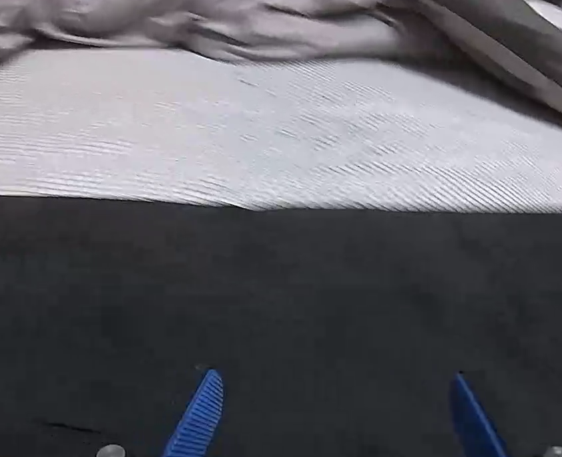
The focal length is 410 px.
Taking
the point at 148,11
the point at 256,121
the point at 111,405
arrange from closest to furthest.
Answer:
the point at 111,405, the point at 256,121, the point at 148,11

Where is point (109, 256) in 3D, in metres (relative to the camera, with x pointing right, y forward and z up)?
(-0.113, 0.254, -0.016)

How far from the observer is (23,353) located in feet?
0.632

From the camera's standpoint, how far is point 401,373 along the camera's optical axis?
208mm

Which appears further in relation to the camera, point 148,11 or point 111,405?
point 148,11

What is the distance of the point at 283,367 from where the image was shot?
20.6cm

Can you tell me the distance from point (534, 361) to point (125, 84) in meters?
0.574

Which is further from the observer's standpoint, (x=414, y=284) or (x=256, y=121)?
(x=256, y=121)

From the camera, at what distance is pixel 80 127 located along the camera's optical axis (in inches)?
16.73

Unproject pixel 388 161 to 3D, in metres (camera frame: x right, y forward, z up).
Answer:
(0.110, 0.416, 0.071)

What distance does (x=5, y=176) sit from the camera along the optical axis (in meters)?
0.340

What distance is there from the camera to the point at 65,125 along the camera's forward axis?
0.429 meters

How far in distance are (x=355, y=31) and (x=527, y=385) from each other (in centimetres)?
62.7

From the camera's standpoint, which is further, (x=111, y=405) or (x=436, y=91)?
(x=436, y=91)

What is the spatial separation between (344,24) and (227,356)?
617 millimetres

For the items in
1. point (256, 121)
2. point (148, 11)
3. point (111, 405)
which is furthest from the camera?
point (148, 11)

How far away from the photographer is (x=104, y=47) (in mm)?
656

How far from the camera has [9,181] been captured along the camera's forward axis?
1.092 ft

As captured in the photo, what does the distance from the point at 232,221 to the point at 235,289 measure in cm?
5.8

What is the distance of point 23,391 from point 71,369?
3.2cm

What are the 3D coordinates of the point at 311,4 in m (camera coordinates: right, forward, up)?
(0.039, 0.613, 0.374)

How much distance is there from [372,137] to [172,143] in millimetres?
221

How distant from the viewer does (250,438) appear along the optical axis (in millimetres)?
175
